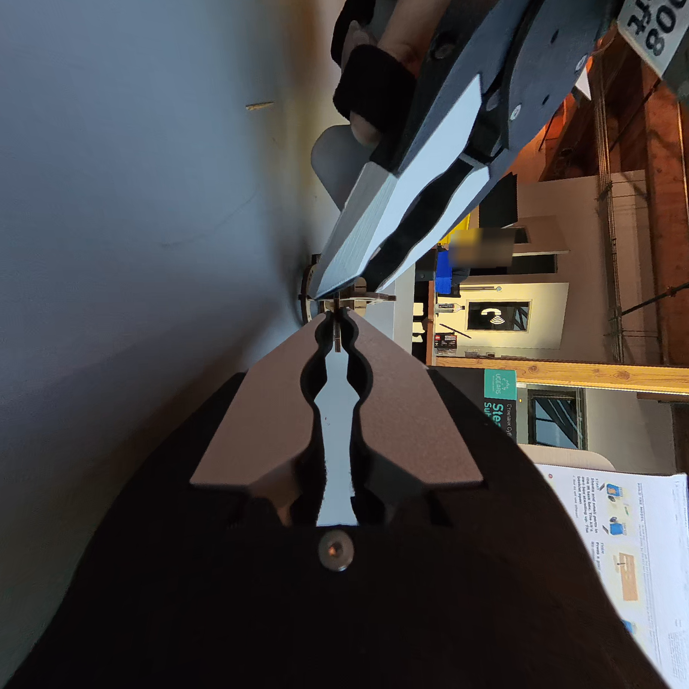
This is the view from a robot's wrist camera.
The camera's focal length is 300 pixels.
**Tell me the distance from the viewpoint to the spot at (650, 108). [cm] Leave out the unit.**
377.6

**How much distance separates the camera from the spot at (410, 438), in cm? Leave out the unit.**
7.5

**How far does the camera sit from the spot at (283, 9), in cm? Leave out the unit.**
14.0

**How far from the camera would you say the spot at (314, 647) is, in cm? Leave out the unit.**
4.1

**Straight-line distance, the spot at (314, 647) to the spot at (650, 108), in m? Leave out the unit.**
6.140

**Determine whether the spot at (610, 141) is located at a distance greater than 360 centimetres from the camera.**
yes

